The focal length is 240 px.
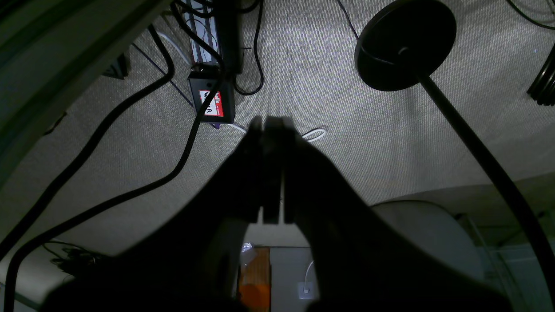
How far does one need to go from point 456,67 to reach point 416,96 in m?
0.112

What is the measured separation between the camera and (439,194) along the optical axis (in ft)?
3.593

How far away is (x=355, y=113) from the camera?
2.410 feet

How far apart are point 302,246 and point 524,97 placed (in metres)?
1.284

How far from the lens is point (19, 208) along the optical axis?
112.8 cm

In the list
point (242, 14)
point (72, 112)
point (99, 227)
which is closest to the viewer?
point (242, 14)

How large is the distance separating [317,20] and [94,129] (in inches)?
29.05

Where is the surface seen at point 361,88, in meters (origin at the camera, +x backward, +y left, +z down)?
(-0.669, -0.229, -0.185)

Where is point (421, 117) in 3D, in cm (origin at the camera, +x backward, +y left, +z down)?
(-74.9, -44.2, -11.9)

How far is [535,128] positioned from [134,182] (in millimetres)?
1460

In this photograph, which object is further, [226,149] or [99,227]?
[99,227]

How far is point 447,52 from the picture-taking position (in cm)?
56.5

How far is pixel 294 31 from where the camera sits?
0.549 m

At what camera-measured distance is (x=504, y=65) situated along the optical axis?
621 millimetres

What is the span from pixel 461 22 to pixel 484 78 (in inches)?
8.03

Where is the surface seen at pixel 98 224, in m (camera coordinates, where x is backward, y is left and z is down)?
(-1.267, 0.942, 0.362)

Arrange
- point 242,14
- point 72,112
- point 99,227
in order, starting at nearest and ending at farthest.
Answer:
1. point 242,14
2. point 72,112
3. point 99,227

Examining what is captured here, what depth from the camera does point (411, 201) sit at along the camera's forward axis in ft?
3.736

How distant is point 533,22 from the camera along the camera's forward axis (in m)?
0.541

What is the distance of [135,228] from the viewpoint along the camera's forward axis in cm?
130.5

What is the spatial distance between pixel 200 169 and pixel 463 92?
2.899ft

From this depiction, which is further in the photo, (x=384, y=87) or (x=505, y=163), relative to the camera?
(x=505, y=163)
